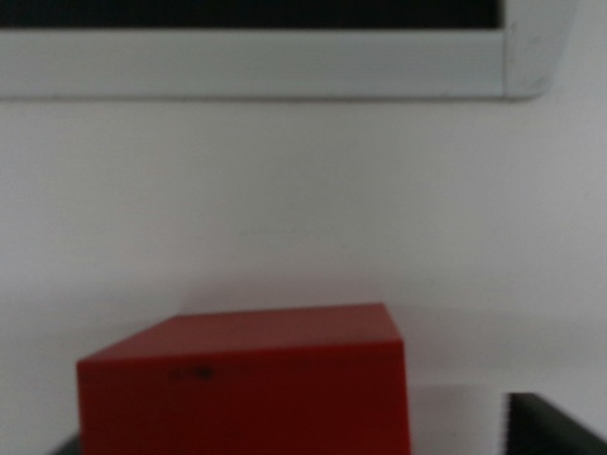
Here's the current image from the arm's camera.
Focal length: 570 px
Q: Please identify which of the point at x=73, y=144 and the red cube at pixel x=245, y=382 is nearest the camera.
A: red cube at pixel x=245, y=382
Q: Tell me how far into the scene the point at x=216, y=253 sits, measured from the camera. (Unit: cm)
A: 15.3
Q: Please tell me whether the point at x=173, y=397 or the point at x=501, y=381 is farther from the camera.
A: point at x=501, y=381
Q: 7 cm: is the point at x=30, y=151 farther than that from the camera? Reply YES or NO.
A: YES
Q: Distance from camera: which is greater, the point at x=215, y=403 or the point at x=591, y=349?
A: point at x=591, y=349
